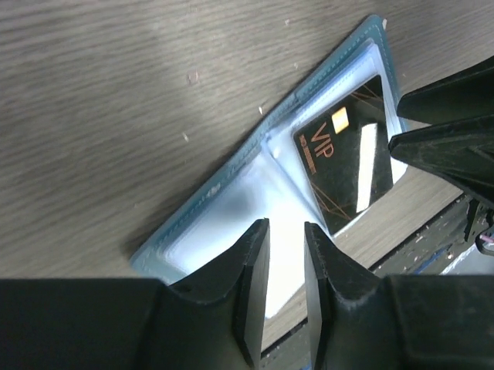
Operator: How far forward along the gripper's axis does the black credit card at (x=342, y=140) sit relative to the gripper's fingertips? (Unit: centimeters)
Robot: 4.2
Operator: distance left right from fingers to the black credit card at (x=342, y=140)? (Unit: centimeters)
Robot: 2.9 to the right
Operator: Is the card holder at (x=308, y=173) positioned to the left or right of the gripper in this frame?
Robot: right
Operator: Estimate depth: the card holder at (x=308, y=173). (Unit: centimeters)
Robot: 16.4
